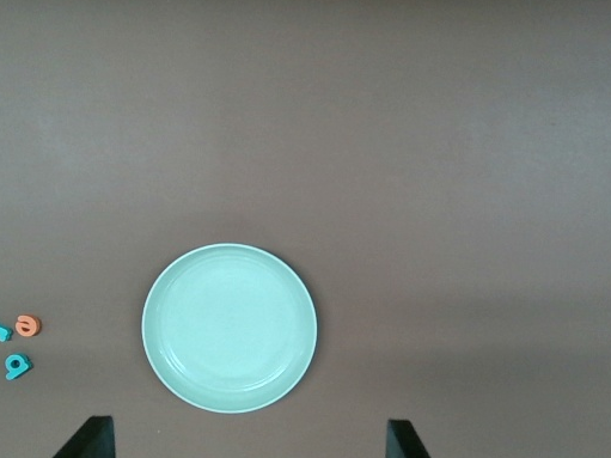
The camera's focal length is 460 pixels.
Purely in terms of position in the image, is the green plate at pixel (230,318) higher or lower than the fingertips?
Higher.
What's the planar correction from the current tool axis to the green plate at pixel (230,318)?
Left 50 mm and down 52 mm.
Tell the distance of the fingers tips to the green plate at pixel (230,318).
Approx. 385 mm.
